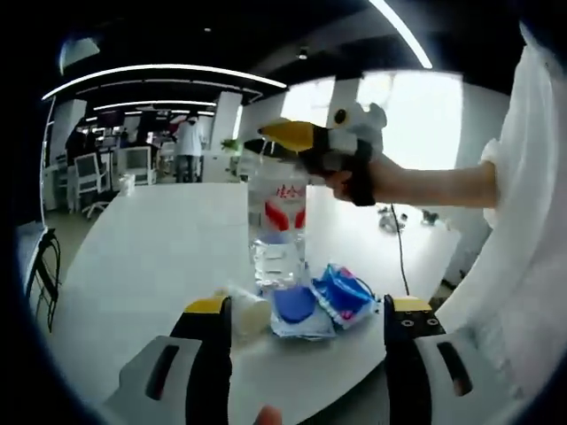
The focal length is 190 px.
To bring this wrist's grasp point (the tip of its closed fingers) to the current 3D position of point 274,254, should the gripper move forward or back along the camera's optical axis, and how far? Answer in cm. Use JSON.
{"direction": "forward", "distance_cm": 3.9}

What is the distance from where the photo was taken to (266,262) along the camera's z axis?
162mm

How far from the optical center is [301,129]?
15.7 cm

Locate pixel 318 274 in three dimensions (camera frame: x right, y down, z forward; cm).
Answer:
(4.0, 13.6, 44.9)

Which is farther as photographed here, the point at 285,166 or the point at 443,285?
the point at 443,285

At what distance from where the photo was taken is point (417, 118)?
6.408ft

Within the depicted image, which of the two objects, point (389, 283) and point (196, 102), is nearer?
point (389, 283)

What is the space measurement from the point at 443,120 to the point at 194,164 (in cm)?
355.1

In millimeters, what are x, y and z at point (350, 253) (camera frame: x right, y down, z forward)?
(155, 113, 587)

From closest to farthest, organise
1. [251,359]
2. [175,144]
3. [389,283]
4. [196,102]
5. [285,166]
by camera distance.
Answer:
1. [285,166]
2. [251,359]
3. [389,283]
4. [175,144]
5. [196,102]

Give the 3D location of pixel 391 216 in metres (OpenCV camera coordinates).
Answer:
(0.496, -0.013, 0.970)

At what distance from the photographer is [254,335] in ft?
0.839

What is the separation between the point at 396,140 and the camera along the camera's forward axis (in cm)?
226.6

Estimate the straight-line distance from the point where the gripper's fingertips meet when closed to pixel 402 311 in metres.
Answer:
0.071

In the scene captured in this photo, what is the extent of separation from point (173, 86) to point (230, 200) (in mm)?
5438

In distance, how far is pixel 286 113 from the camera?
4042 mm

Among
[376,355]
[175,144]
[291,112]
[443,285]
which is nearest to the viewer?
[376,355]

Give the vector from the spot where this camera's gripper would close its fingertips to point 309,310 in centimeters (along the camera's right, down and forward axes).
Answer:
(1.6, 12.2, 20.1)

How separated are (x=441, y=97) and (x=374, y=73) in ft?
4.085

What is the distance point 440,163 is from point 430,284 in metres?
2.114

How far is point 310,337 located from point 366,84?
11.301 feet

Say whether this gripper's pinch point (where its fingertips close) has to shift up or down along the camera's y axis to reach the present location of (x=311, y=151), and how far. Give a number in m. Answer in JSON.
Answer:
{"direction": "up", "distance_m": 0.115}

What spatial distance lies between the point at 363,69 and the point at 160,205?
11.552 ft

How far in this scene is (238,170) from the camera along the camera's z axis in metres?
3.035

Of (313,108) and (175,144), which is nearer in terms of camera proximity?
(175,144)

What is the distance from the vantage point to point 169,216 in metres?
0.552

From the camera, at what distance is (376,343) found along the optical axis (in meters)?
0.270
